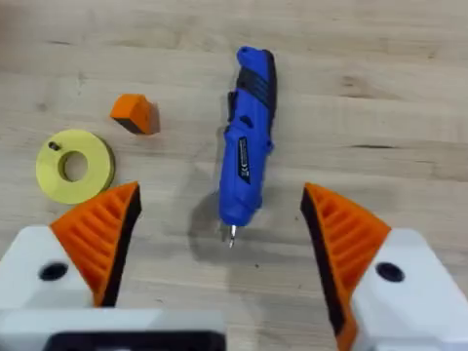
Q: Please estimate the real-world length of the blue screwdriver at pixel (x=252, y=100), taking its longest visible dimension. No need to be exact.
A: about 8 in
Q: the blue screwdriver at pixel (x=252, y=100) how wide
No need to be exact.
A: about 2 in
